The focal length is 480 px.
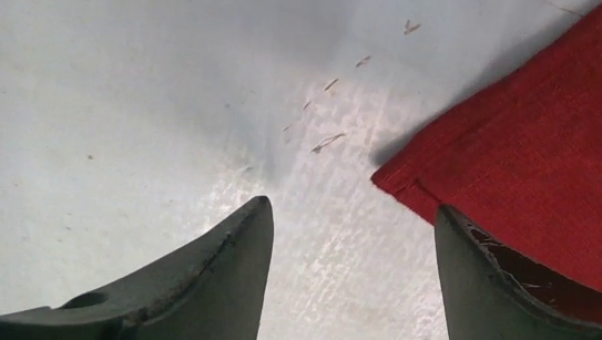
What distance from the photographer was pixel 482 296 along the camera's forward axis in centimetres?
9.0

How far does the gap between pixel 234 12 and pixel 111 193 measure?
8.0 centimetres

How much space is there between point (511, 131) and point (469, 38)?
33 millimetres

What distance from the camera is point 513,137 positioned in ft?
0.449

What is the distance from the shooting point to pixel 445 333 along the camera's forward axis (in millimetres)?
210

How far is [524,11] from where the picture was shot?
4.48 inches

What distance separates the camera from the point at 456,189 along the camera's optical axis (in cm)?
15.2

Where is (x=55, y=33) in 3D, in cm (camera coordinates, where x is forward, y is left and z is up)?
(13.0, 6.3, 3.6)

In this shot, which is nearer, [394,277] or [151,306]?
[151,306]

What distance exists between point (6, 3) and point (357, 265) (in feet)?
0.444

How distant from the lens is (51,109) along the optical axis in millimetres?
146

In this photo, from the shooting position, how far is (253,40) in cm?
12.6

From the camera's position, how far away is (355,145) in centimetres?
14.6

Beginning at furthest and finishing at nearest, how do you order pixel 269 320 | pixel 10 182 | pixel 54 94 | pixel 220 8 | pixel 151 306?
1. pixel 269 320
2. pixel 10 182
3. pixel 54 94
4. pixel 220 8
5. pixel 151 306

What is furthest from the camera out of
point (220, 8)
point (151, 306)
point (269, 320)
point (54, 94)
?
point (269, 320)

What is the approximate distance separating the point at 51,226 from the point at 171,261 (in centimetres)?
9.9

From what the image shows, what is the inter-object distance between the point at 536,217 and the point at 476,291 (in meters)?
0.076

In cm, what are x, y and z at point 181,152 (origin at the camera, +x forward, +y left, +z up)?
(15.3, 3.7, 0.6)

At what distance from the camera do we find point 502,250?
10.0 centimetres

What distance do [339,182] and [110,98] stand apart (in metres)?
0.072

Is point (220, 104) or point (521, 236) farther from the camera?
point (521, 236)

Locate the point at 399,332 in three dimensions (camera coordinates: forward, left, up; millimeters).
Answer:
(211, -45, -73)

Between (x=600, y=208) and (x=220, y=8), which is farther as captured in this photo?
(x=600, y=208)
